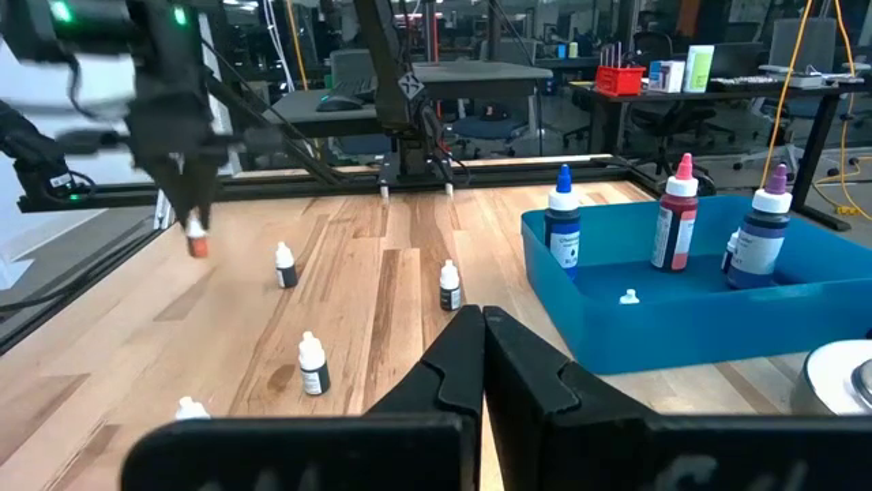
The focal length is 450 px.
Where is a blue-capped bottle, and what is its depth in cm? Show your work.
Location: (562, 213)
Edges: (545, 221), (579, 221)
Size in the image = 579 - 545 = 34 px
Actual size ≈ 3.2 cm
Distance = focal length · actual size / size in the image = 450 · 3.2 / 34 = 42.4 cm
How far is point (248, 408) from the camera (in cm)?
31.5
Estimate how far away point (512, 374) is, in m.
0.074
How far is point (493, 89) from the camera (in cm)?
129.9
